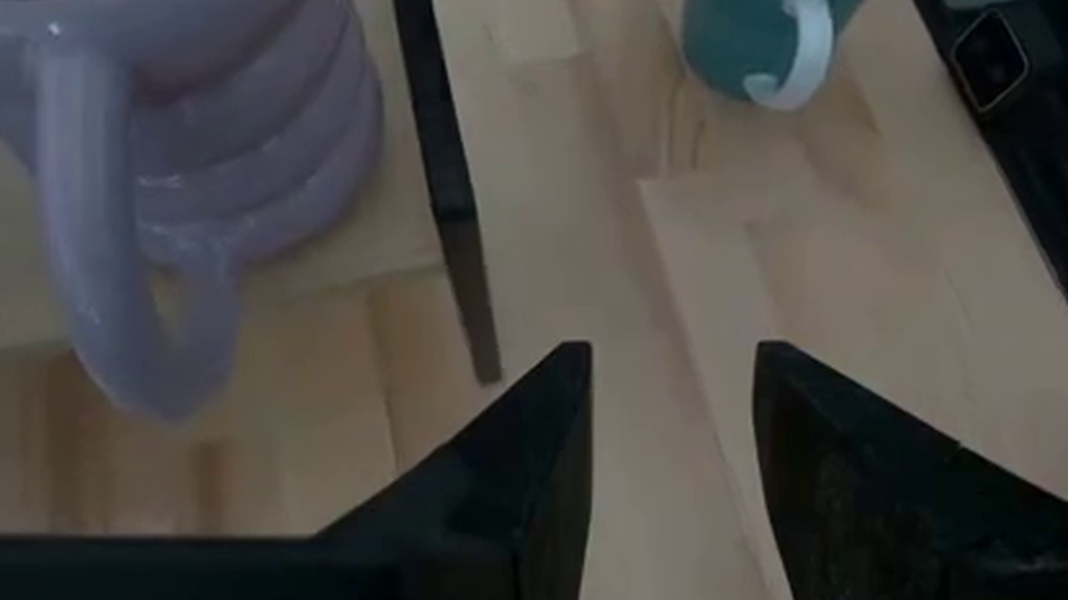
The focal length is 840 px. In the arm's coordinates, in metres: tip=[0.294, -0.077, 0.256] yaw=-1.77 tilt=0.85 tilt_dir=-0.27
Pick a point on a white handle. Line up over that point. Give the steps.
White handle: at (811, 39)
Spot straight below the gripper: (589, 597)
Offset right in the image ≈ 0.085 m
Offset up in the image ≈ 0.204 m
Image right, in the arm's axes = (cos(yaw), sin(yaw)) = (cos(-1.77), sin(-1.77)) = (-0.198, -0.980)
Image up, in the arm's axes = (-sin(yaw), cos(yaw)) = (0.980, -0.198)
Move = offset right × image right + offset up × image up = 0.085 × (-0.198, -0.980) + 0.204 × (0.980, -0.198) = (0.183, -0.124) m
Target = tip + move = (0.294, -0.077) + (0.183, -0.124) = (0.477, -0.201) m
Distance to move = √(0.183² + (-0.124)²) = 0.221 m
Lined up before the move (within 0.02 m)? 0.221 ≥ 0.02, so no
